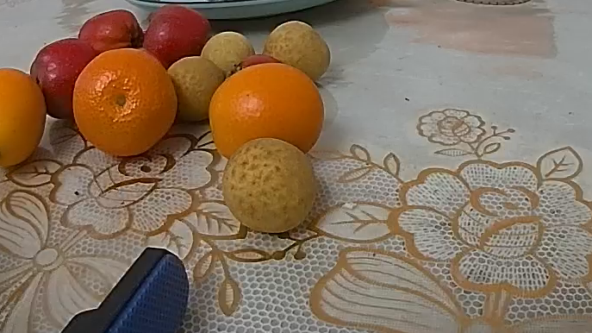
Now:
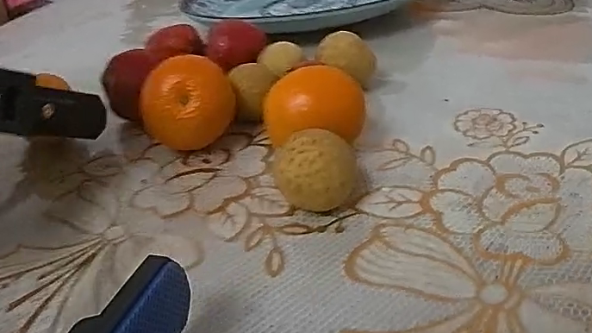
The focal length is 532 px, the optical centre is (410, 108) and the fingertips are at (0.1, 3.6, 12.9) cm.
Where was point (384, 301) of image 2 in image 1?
out of view
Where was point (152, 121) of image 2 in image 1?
[86, 122]
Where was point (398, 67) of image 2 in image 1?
[351, 59]
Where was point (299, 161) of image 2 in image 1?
[252, 177]
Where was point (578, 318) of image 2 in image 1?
out of view
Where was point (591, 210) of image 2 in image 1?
[575, 230]
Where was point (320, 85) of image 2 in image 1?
[274, 87]
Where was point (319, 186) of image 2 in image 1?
[275, 206]
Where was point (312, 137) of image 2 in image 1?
[266, 149]
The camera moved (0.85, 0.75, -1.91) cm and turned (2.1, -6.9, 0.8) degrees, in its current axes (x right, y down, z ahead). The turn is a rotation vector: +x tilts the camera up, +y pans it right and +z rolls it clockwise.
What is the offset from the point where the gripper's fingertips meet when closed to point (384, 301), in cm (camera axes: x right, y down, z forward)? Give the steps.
In image 1: out of view, so can't triangulate
Estimated depth ≈ 12.3 cm
Right of the camera ≈ -0.6 cm
Down from the camera ≈ 4.7 cm
Offset = (right, down, depth) - fingertips = (-0.6, 4.7, 12.3) - (0.1, 3.6, 12.9) = (-0.7, 1.1, -0.6) cm
Would the fingertips close on that exact spot? yes
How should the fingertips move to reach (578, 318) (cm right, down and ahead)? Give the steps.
In image 1: out of view, so can't triangulate
Estimated depth ≈ 11.4 cm
Right of the camera ≈ 4.0 cm
Down from the camera ≈ 4.9 cm
Offset = (right, down, depth) - fingertips = (4.0, 4.9, 11.4) - (0.1, 3.6, 12.9) = (3.9, 1.3, -1.5) cm
Would the fingertips close on that exact spot? maybe
